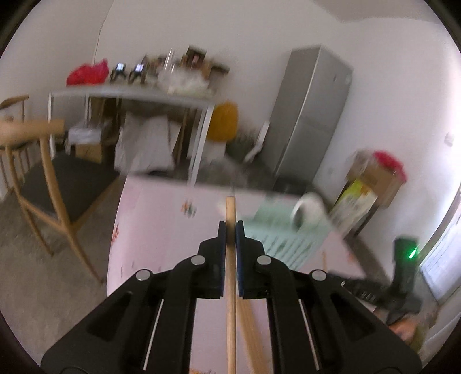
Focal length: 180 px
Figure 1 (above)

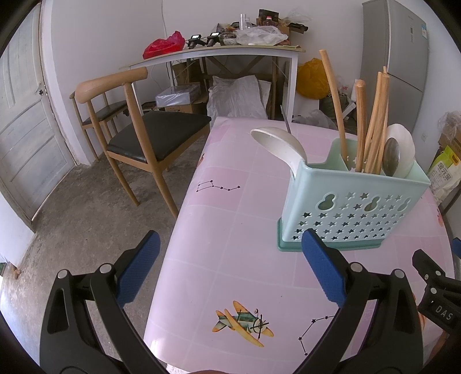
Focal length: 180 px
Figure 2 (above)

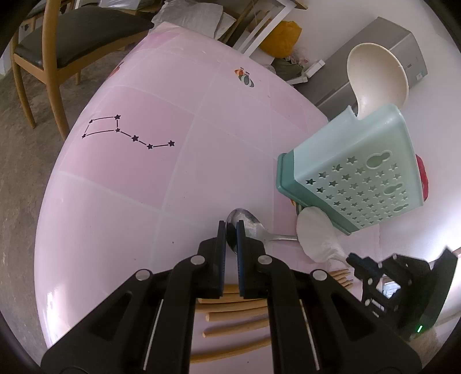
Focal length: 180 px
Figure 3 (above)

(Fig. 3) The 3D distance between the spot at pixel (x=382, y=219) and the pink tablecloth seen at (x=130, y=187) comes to 0.29 meters.
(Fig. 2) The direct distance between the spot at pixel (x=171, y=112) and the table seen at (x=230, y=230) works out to 0.74 meters.
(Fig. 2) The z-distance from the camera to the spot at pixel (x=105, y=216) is 0.87 meters.
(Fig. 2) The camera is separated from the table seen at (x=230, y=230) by 0.26 meters.
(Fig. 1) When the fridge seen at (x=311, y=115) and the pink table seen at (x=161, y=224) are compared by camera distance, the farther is the fridge.
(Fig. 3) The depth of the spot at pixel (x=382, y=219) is 0.17 meters.
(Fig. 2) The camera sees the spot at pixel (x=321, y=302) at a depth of 0.17 meters.
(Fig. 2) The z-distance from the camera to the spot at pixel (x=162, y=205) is 0.92 meters.
